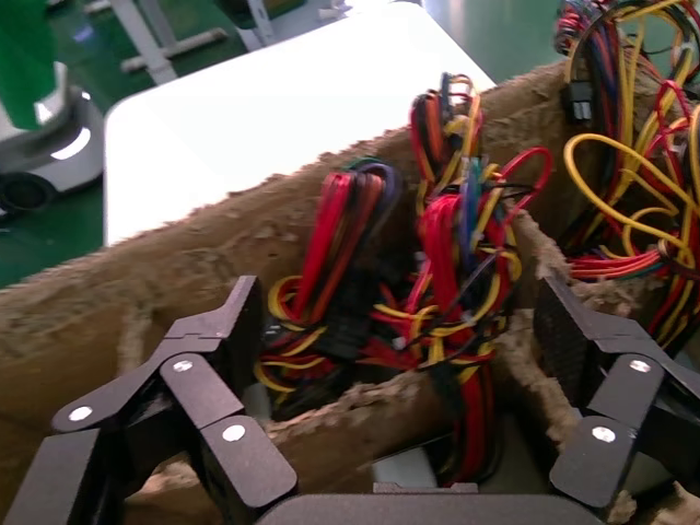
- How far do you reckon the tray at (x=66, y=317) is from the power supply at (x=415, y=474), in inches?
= 7.6
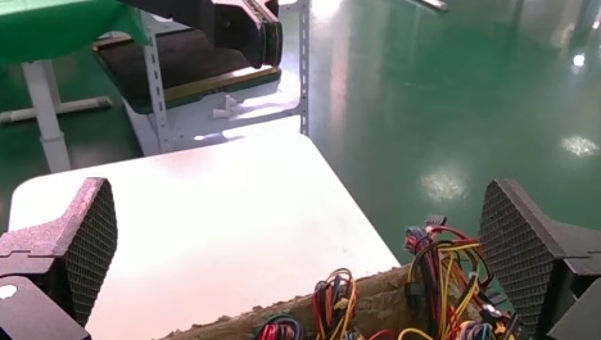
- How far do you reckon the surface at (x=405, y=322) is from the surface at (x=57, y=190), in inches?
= 29.6
